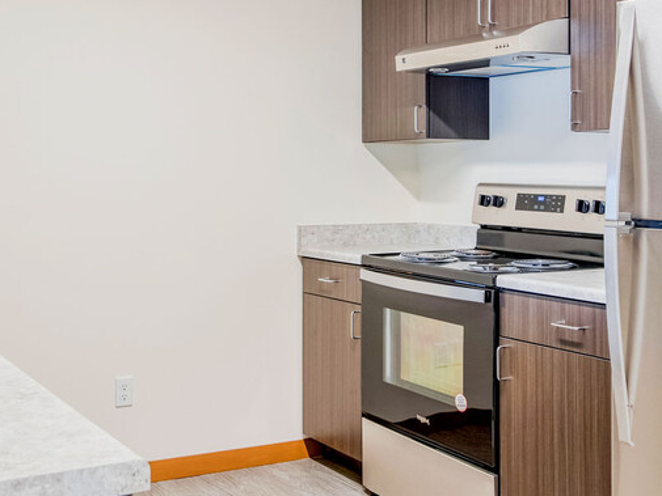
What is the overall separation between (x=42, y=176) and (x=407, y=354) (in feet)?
4.97

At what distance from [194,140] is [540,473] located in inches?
73.1

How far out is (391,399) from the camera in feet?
11.5

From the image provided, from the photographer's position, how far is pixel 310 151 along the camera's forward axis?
13.4 ft

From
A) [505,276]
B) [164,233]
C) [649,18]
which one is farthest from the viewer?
[164,233]

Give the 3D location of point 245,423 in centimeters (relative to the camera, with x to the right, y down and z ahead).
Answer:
(-37, 74, 398)

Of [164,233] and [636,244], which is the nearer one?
[636,244]

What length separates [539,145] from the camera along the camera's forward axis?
144 inches

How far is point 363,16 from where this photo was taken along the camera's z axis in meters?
4.16

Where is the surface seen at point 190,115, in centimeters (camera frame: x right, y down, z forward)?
(-58, -55, 376)

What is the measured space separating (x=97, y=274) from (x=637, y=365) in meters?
2.12

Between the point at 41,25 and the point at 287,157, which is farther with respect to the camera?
the point at 287,157

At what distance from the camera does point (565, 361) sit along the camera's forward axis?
276 centimetres

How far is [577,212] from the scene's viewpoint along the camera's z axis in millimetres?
3394

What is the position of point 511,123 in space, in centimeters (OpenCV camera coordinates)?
(73, -51, 380)

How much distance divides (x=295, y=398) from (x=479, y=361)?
127cm

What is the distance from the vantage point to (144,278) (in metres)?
3.70

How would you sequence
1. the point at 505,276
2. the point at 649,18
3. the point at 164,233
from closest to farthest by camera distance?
the point at 649,18, the point at 505,276, the point at 164,233

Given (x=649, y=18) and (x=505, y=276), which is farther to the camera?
(x=505, y=276)

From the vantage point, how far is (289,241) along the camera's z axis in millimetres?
4062

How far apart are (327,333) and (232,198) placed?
0.69m

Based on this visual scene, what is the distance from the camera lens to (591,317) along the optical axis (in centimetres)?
267

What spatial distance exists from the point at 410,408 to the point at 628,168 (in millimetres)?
1436
